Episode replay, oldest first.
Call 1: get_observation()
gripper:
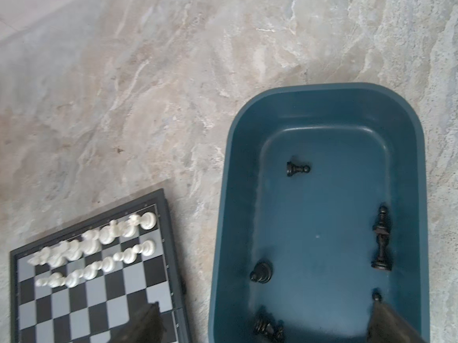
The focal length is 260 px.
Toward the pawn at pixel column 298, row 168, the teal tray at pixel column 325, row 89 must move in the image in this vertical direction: down.
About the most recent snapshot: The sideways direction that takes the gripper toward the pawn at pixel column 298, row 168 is right.
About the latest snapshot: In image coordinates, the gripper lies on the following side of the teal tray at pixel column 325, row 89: left.
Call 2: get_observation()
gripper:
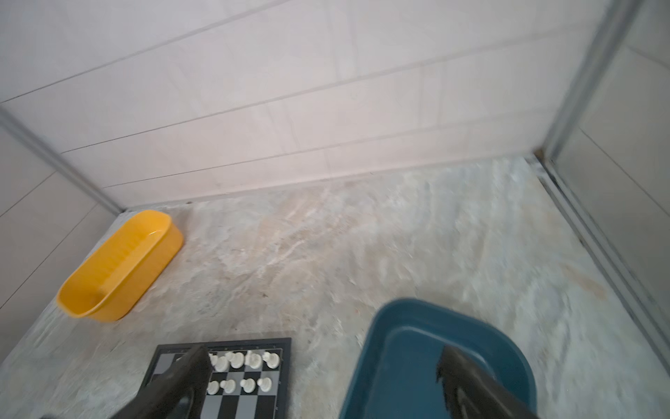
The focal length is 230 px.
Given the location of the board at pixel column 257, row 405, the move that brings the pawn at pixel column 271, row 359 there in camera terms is 1 centimeter left, 5 centimeters down and 3 centimeters back.
